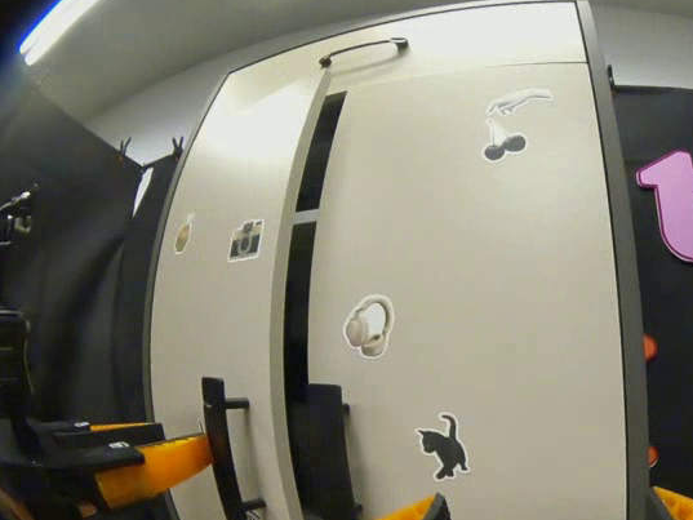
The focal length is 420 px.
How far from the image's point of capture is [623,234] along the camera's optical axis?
0.778 ft

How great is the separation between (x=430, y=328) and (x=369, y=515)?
17.8 centimetres

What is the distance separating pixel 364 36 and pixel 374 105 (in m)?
0.161

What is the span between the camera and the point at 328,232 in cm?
35.4

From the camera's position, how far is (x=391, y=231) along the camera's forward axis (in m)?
0.324

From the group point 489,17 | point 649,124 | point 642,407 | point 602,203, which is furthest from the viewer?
point 649,124

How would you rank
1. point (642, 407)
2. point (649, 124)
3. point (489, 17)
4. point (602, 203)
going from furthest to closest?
1. point (649, 124)
2. point (489, 17)
3. point (602, 203)
4. point (642, 407)

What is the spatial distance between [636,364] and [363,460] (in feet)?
0.717

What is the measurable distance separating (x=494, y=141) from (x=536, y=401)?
23.3cm

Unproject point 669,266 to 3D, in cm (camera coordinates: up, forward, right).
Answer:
(-0.1, 51.6, 51.8)

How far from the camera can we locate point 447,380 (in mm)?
268

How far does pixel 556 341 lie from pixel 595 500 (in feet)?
0.441

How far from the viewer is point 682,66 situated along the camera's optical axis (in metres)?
0.972

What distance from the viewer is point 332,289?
1.096 ft

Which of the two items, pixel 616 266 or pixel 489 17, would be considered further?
pixel 489 17

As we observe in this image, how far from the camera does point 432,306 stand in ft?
0.946

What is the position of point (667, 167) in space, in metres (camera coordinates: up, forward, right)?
(0.219, 0.562, 0.557)

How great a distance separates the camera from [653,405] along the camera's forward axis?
0.462m

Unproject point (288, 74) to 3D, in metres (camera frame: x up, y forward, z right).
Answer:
(0.264, 0.485, -0.103)

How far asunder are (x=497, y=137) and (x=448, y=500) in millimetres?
323

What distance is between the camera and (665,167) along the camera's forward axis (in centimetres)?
56.4

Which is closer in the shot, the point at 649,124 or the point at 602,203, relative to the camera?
the point at 602,203

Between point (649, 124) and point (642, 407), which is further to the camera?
point (649, 124)
